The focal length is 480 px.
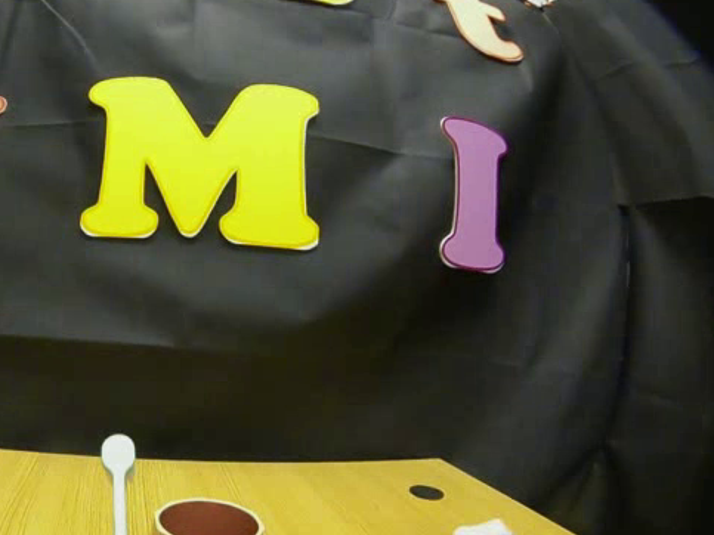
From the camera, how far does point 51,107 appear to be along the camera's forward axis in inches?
22.36

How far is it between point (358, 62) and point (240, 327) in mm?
574

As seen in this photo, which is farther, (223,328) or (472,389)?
(472,389)

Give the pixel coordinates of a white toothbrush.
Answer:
[117, 503]

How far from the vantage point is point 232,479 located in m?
0.517

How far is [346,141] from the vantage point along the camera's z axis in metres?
0.729

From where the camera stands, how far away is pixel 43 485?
1.188 feet

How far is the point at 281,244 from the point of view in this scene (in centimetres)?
65.7

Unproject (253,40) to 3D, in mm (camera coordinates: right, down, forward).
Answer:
(-116, -440, 707)

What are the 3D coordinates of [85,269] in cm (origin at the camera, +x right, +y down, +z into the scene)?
(-35.7, -0.7, 54.8)

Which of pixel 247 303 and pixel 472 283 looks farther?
pixel 472 283

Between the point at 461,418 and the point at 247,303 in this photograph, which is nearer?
the point at 247,303

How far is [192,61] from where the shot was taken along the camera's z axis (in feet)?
2.140

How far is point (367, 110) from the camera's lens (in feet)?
2.498

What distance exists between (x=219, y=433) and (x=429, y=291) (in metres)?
0.415

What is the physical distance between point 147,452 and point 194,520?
380mm

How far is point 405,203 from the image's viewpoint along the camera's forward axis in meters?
0.751

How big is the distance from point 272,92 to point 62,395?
610 millimetres
